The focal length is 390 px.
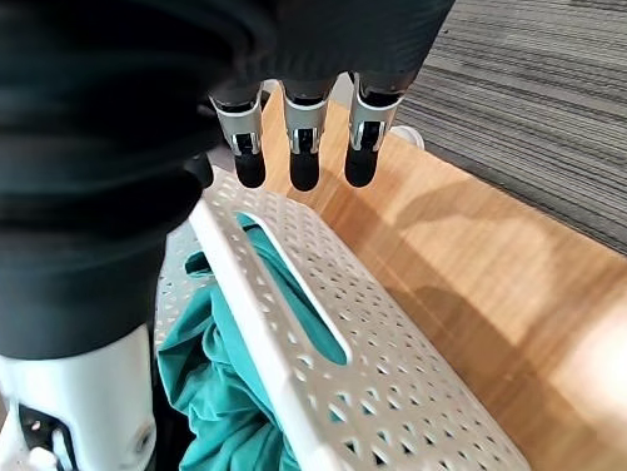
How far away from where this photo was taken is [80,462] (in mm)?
85

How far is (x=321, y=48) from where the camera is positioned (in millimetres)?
79

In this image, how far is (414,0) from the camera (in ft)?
0.240

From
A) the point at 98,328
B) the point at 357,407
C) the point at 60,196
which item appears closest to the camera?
the point at 60,196

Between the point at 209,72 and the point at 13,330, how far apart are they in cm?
5.3

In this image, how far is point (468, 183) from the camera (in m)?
0.235

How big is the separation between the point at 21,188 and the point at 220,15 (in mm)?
36

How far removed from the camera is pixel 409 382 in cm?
15.6

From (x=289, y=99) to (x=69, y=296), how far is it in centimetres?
11.5

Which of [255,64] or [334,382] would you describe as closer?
[255,64]

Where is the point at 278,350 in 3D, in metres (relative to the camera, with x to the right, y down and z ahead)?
(-0.011, 0.034, 0.117)

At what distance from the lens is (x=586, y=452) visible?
0.157m

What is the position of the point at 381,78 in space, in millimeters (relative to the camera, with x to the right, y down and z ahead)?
(17, -40, 103)

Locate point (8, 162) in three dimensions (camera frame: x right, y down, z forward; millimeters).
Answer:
(-37, -9, 47)

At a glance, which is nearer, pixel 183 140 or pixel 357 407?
pixel 183 140

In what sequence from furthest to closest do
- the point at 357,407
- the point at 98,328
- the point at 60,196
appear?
the point at 357,407, the point at 98,328, the point at 60,196

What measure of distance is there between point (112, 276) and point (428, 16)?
0.076 m

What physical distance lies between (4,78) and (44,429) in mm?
72

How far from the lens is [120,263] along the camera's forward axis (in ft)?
0.202

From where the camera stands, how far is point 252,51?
6.8 cm

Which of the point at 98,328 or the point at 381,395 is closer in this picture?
the point at 98,328

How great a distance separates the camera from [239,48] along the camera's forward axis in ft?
0.209

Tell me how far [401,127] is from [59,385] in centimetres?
81.1
